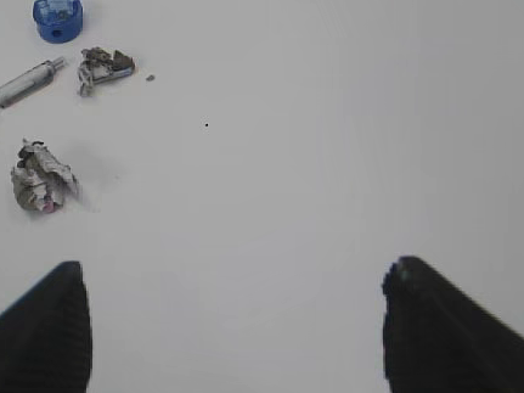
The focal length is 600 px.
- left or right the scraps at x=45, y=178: left
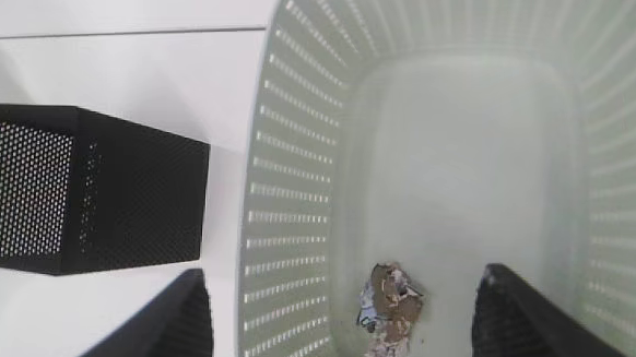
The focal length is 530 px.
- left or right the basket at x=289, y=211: left
